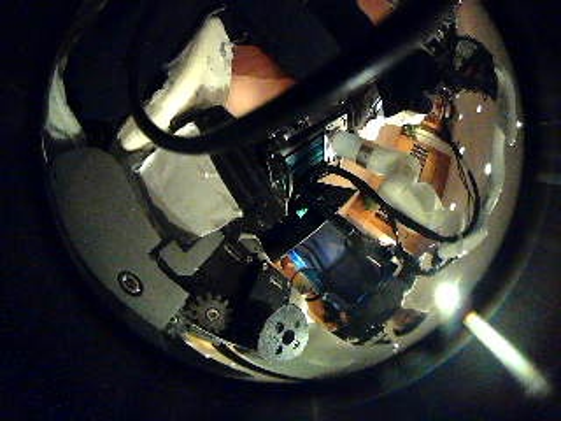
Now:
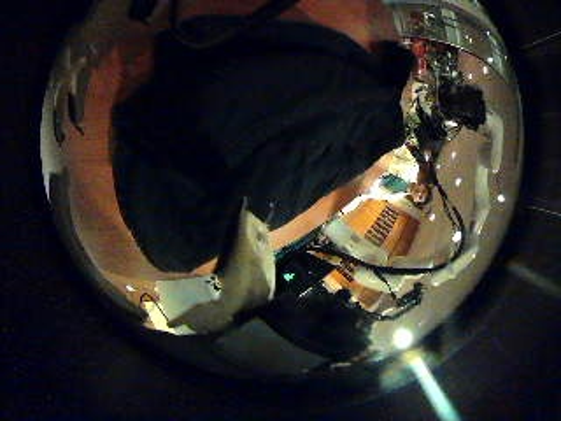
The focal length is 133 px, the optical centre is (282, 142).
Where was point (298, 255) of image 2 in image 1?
[311, 185]
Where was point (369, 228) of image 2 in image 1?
hidden
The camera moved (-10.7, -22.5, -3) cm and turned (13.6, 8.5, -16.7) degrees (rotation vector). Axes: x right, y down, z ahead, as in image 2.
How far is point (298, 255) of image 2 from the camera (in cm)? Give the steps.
Match in image 1: (311, 185)
Lens distortion: too large to triangulate
Depth by eye ≈ 50.1 cm
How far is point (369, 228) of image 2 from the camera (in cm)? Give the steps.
Match in image 1: hidden, so can't triangulate
Depth by eye ≈ 392.5 cm
